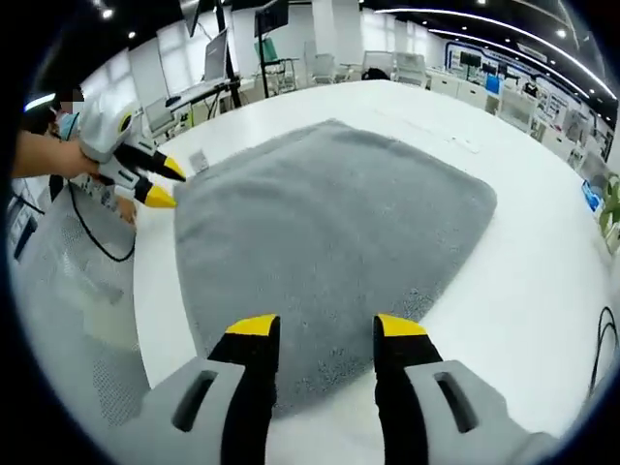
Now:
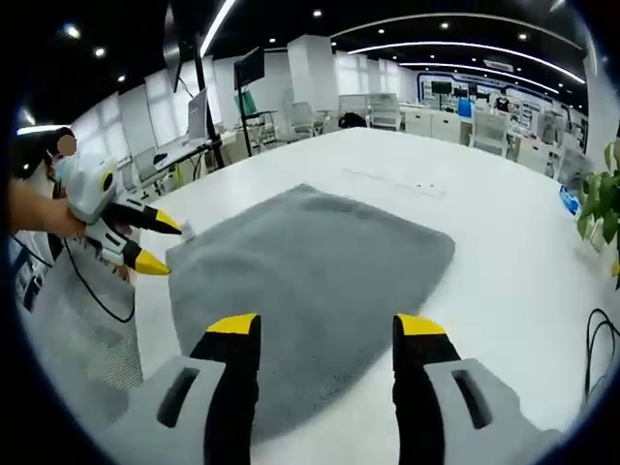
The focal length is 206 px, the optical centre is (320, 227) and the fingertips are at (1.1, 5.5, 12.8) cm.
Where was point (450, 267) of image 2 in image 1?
[493, 221]
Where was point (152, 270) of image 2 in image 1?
[161, 203]
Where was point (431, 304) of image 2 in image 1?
[474, 257]
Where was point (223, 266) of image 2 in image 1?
[240, 195]
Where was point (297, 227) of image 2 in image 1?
[328, 156]
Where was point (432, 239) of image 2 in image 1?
[475, 187]
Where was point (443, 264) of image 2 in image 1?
[487, 213]
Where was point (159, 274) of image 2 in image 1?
[166, 207]
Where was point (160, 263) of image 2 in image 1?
[168, 197]
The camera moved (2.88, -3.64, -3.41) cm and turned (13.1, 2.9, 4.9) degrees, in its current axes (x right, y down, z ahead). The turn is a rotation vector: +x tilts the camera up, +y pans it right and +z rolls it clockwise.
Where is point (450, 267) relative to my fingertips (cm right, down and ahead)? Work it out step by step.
Same point in image 1: (493, 221)
Lens distortion: too large to triangulate
Depth by eye ≈ 22.9 cm
Right of the camera ≈ 17.3 cm
Down from the camera ≈ 5.3 cm
From the fingertips = (right, down, depth) - fingertips = (17.3, 5.3, 22.9) - (1.1, 5.5, 12.8) = (16.2, -0.2, 10.1) cm
Would closing now pinch that exact spot? no
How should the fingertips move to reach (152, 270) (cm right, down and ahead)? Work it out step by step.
Same point in image 1: (161, 203)
Lens distortion: too large to triangulate
Depth by eye ≈ 19.2 cm
Right of the camera ≈ -21.4 cm
Down from the camera ≈ 5.5 cm
From the fingertips = (right, down, depth) - fingertips = (-21.4, 5.5, 19.2) - (1.1, 5.5, 12.8) = (-22.5, 0.0, 6.4) cm
Would closing now pinch that exact spot? no
